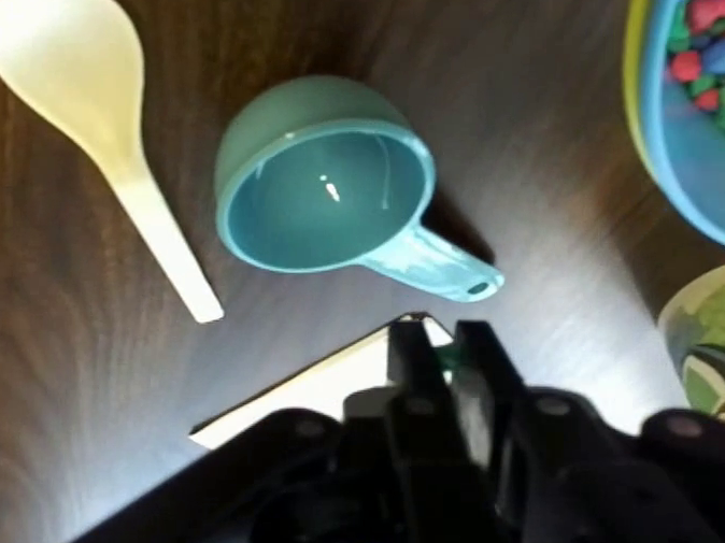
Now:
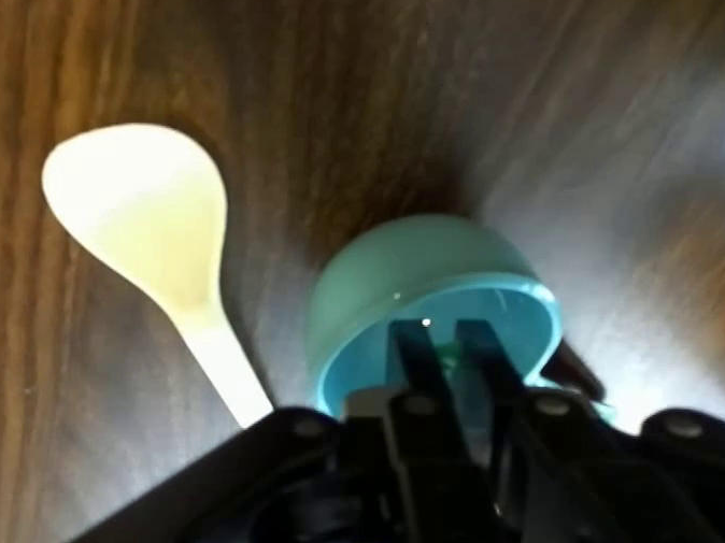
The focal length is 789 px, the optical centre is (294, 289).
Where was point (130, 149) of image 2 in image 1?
[54, 1]
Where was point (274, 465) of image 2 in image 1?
on the gripper
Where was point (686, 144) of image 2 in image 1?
[545, 19]
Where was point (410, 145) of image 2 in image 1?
[304, 12]
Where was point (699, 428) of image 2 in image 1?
on the gripper
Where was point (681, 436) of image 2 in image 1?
on the gripper
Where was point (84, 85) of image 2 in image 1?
out of view
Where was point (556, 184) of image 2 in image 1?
[435, 53]
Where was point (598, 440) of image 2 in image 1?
on the gripper
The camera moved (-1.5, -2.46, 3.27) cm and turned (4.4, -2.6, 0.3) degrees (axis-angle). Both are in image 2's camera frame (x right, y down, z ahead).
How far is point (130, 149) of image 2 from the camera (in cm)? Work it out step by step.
In image 1: (54, 1)
Lens distortion: small
Corrected for the turn = (54, 1) rotated by (-4.4, 2.6, -0.3) degrees = (97, 72)
Disparity in y = 72 - 149 = -77 px
Pixels from centre = 72 - 289 = -217 px
Depth = (focal length × move down - pixels from centre × move ahead) / disparity = (789 × (-2.46) - (-217) × 3.27) / (-77) = (-1940.94 - (-709.59)) / (-77) = -1231.35 / (-77) = 16.0 cm
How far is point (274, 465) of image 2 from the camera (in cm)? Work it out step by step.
In image 1: it moves with the camera, so can't triangulate
Depth by eye ≈ 11.0 cm
